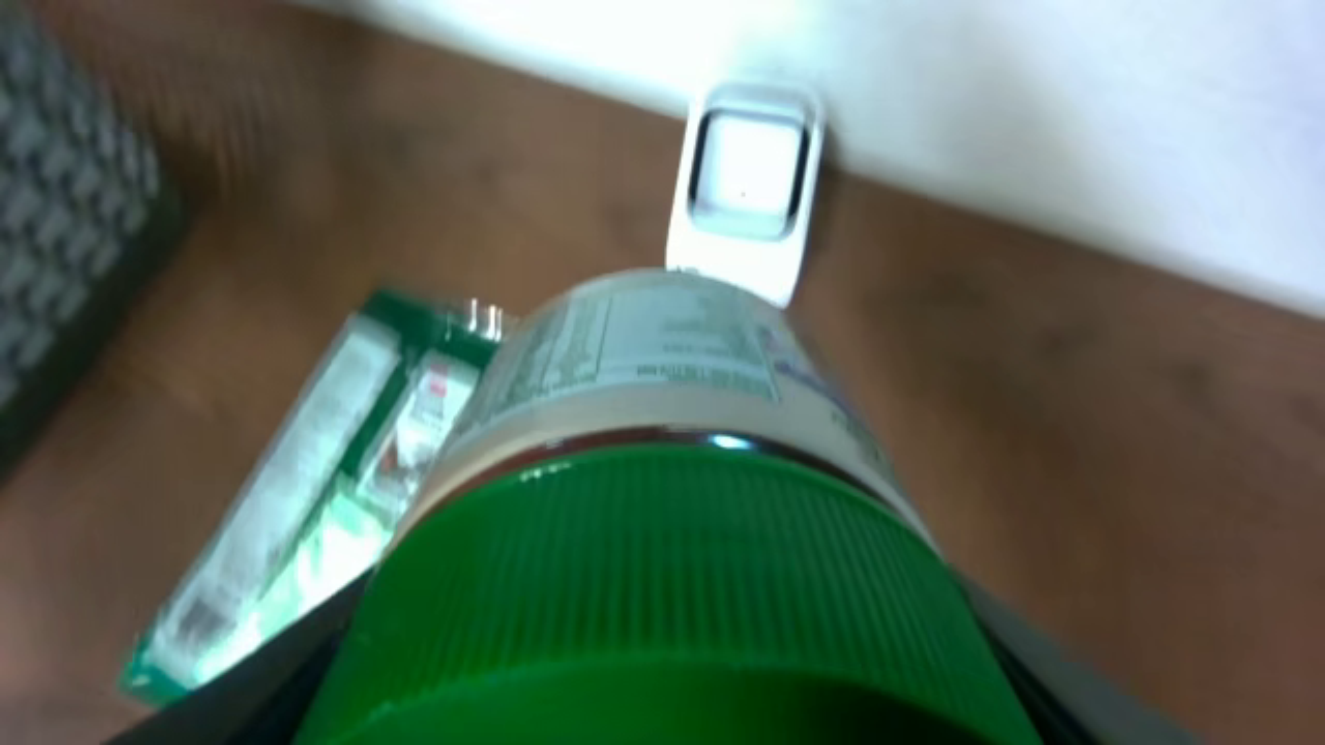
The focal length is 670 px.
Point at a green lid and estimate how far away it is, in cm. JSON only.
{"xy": [665, 592], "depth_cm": 5.2}
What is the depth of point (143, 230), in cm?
48.3
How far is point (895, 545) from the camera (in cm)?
6.4
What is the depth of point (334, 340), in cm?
49.1
